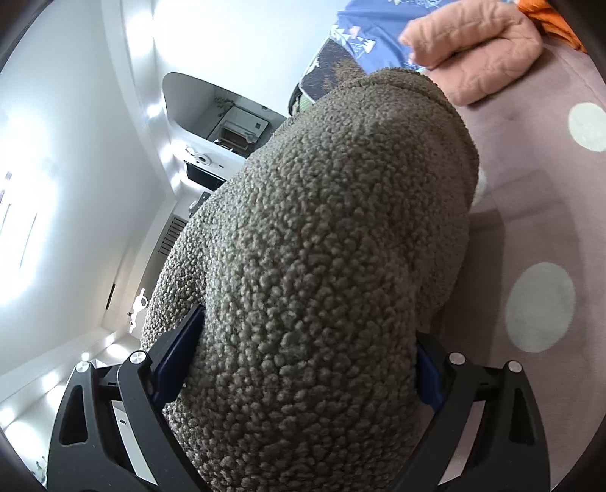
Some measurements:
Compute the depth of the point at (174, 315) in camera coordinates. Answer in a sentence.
Seen from the camera, the point at (174, 315) lies at a depth of 10.6 cm.
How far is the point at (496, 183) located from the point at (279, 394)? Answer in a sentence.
The point at (496, 183) and the point at (279, 394) are 31.9 cm apart.
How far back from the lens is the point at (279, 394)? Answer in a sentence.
The point at (279, 394) appears at a camera distance of 6.1 cm.
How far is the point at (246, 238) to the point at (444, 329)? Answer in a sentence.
The direct distance between the point at (246, 238) and the point at (444, 329) works out to 23.2 cm.
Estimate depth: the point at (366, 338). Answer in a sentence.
The point at (366, 338) lies at roughly 7.0 cm from the camera.
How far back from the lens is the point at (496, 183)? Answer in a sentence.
The range from the camera to the point at (496, 183) is 20.9 cm.
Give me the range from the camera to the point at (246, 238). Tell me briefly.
The depth of the point at (246, 238) is 8.6 cm.
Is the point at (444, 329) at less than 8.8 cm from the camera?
No
